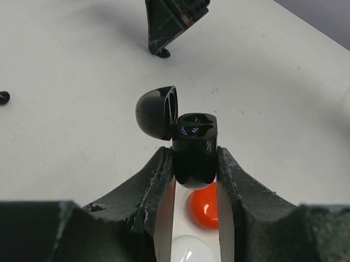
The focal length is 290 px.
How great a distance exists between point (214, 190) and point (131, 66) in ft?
0.673

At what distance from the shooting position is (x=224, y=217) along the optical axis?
100 millimetres

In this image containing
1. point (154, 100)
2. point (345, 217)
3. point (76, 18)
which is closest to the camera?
point (345, 217)

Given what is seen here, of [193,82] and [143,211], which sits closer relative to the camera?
[143,211]

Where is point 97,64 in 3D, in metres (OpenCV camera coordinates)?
(-0.102, -0.088, 0.381)

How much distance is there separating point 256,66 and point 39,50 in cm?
32.9

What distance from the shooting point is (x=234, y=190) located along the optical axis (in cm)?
8.9

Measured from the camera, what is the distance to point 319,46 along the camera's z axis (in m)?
0.593

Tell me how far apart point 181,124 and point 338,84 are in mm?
508

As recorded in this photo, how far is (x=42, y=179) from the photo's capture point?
0.275m

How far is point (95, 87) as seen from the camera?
0.357m

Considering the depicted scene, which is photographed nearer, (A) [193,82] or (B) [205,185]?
(B) [205,185]

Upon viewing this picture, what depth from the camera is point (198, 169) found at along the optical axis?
125mm

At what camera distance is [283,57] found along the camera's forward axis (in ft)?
1.715

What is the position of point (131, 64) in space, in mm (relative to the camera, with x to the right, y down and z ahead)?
(-60, -93, 399)

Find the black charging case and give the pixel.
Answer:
(196, 140)

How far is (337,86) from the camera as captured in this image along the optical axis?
1.693ft

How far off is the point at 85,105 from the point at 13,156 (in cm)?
9.1
